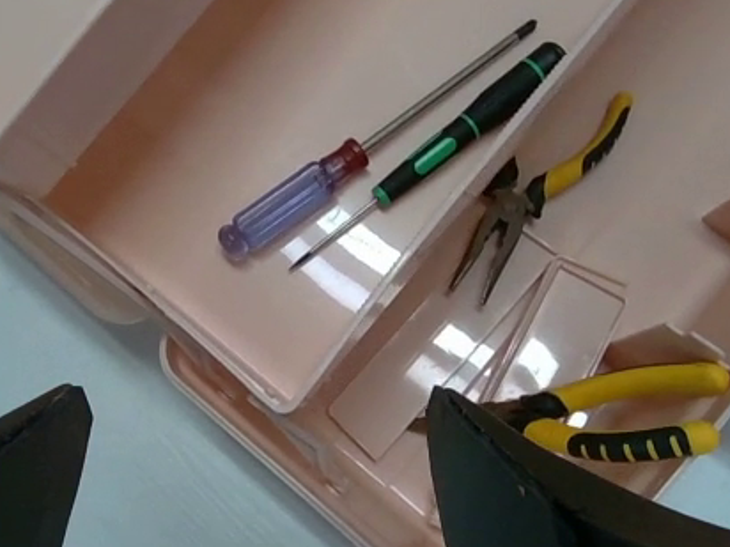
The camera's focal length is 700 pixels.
* **camera depth of point [170, 338]:** 31.6 cm
* **lens-to-point [204, 223] distance:** 31.1 cm
* **point [149, 386] z distance from camera:** 42.4 cm
